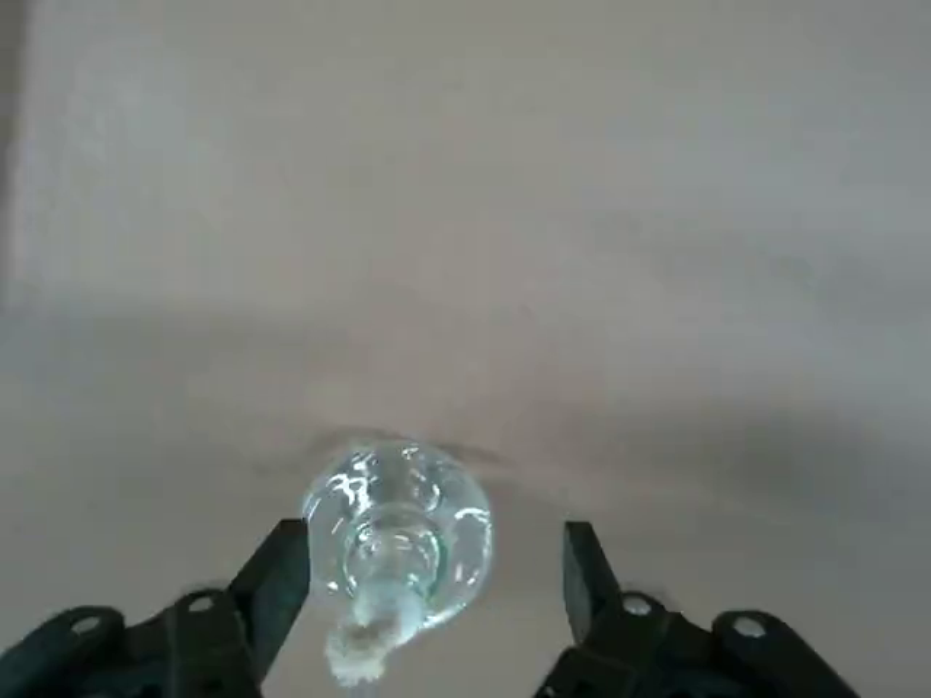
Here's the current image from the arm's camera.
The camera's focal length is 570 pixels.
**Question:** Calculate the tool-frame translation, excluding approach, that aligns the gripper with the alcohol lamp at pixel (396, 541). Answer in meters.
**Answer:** It's 0.019 meters to the left and 0.023 meters down.

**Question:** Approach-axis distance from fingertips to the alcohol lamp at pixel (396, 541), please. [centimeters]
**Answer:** The alcohol lamp at pixel (396, 541): 4.7 centimeters.

